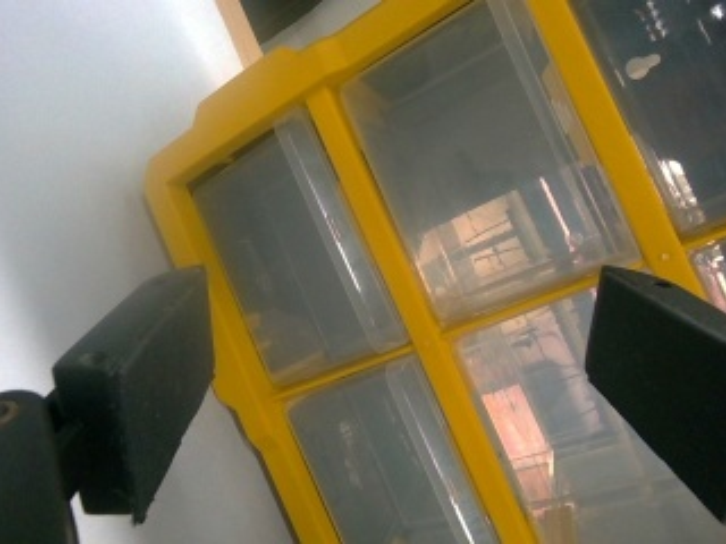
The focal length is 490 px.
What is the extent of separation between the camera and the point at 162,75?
1.037 feet

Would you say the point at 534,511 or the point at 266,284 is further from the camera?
the point at 266,284

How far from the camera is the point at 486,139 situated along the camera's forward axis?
19.6cm

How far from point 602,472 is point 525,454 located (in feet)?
0.100

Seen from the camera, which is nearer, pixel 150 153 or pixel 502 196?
pixel 502 196

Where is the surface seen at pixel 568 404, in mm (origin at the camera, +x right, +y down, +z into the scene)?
(85, 55, 204)

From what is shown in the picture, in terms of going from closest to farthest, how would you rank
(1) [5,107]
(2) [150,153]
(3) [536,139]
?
1. (3) [536,139]
2. (1) [5,107]
3. (2) [150,153]

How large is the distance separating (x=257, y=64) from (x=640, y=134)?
16.0 centimetres

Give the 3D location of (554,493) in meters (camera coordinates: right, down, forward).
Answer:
(0.082, 0.094, 0.211)

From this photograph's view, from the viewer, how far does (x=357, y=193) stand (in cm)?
21.6

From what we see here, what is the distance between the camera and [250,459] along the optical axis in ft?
0.837

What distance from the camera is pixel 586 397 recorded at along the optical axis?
7.96 inches

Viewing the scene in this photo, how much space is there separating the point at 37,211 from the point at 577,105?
0.726ft

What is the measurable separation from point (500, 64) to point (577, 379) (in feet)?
0.423

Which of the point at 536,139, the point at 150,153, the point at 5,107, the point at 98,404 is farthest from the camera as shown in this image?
the point at 150,153

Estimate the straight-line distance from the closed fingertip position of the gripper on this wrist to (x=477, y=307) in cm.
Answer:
10.4

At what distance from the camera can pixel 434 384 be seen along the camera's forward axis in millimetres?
214

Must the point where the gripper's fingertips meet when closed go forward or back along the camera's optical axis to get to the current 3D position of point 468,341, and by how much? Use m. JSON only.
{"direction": "forward", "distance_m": 0.100}

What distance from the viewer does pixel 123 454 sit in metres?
0.067

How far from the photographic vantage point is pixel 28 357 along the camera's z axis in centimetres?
18.1

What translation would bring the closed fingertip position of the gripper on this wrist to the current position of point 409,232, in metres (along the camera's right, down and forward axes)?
(0.013, -0.024, 0.101)

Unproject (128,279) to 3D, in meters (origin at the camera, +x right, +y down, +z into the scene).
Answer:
(-0.112, 0.004, 0.234)

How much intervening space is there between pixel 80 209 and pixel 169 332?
0.593 ft

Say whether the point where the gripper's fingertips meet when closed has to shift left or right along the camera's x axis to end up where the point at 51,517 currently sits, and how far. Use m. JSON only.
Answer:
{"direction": "left", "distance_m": 0.036}

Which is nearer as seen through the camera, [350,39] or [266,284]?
[350,39]

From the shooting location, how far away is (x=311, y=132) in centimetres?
21.9
